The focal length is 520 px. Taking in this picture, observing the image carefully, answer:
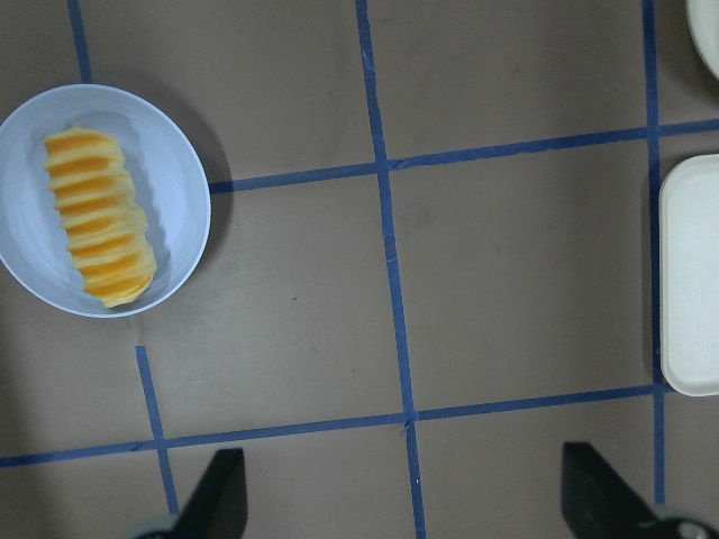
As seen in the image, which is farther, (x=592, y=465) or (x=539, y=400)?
(x=539, y=400)

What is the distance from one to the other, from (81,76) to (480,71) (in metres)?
0.345

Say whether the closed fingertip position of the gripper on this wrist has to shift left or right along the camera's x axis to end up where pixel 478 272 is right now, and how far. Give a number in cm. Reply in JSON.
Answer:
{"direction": "right", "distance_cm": 9.5}

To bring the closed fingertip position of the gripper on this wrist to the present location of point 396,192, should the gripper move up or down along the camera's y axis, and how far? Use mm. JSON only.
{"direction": "up", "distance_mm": 126}

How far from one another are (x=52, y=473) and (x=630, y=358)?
1.895 ft

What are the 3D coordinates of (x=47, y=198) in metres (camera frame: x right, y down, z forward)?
(-0.284, -0.065, 0.471)

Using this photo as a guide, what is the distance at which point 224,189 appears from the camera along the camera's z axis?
0.468m

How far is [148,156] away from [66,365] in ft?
0.715

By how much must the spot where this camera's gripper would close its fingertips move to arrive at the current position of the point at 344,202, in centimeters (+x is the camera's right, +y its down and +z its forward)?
(-2.7, -11.8, 30.8)

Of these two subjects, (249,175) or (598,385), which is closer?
(249,175)

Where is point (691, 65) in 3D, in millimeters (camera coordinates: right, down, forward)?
(281, -174, 443)

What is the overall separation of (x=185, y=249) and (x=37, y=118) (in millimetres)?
165

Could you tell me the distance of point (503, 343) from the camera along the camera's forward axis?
491mm

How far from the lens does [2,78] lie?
45.4 centimetres

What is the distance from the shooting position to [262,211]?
0.471m

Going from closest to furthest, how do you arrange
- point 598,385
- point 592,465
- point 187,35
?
1. point 592,465
2. point 187,35
3. point 598,385

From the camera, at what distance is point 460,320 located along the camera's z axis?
488 millimetres

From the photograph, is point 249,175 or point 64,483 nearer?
point 249,175

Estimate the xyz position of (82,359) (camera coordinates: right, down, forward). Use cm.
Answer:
(-26.7, 8.7, 49.9)

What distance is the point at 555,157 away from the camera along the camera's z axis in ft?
1.506

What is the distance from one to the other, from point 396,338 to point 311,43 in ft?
0.893

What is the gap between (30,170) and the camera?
1.521ft

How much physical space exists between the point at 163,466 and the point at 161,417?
0.174 ft

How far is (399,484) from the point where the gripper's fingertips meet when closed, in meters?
0.392

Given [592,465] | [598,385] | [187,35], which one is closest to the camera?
[592,465]

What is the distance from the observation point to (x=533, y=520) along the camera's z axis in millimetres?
525

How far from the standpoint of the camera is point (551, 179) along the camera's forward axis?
46.2 cm
